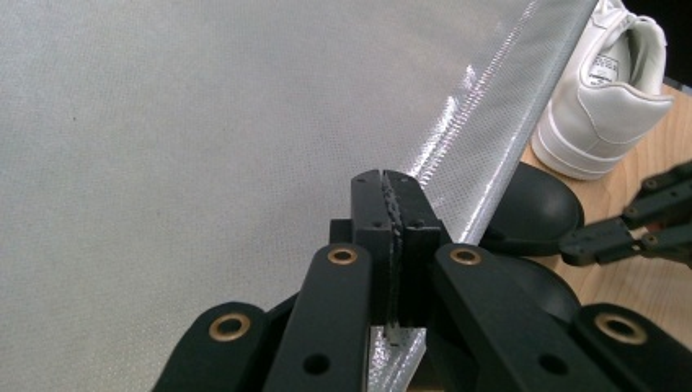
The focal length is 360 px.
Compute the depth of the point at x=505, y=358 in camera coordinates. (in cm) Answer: 5.0cm
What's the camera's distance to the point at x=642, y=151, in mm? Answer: 384mm
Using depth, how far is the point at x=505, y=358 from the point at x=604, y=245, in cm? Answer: 22.2cm
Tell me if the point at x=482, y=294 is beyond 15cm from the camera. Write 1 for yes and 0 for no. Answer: 0
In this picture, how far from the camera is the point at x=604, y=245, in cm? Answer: 22.2cm
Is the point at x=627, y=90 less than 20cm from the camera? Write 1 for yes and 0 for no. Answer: 0
